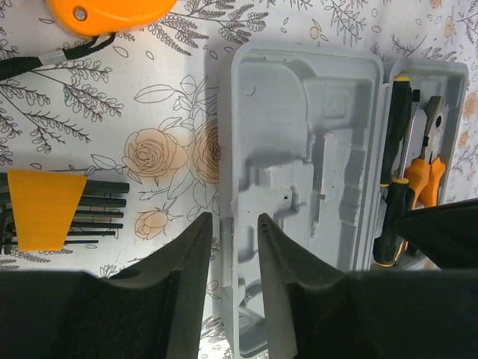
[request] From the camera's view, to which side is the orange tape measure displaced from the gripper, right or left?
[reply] left
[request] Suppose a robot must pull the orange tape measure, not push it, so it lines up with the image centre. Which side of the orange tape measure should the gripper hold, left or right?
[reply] right
